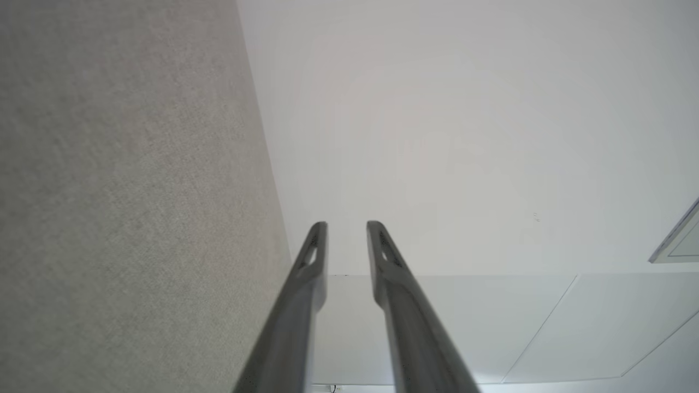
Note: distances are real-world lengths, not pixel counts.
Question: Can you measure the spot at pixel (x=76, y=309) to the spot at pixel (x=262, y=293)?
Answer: 0.223m

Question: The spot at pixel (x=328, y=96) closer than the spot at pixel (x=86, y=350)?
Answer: no

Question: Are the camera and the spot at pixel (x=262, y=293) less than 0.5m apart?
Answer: yes

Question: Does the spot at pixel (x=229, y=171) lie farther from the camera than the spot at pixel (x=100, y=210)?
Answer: yes

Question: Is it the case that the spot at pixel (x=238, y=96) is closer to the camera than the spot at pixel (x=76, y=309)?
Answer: no

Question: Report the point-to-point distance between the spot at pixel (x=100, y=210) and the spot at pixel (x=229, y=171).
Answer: 0.128m

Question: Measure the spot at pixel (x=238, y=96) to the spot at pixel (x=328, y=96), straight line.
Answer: 0.216m

